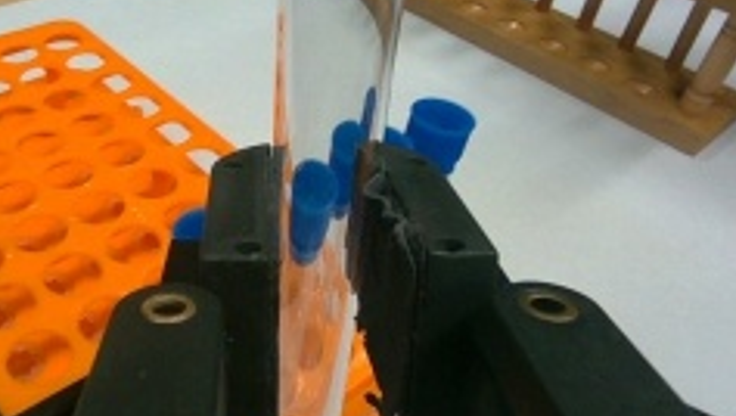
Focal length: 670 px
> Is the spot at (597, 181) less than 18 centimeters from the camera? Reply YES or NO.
NO
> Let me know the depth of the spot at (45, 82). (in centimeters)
28.2
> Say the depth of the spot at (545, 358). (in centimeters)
6.8
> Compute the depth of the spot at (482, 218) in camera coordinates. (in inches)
13.1
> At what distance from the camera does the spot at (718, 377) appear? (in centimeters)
29.0
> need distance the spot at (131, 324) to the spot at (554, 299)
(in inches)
1.8
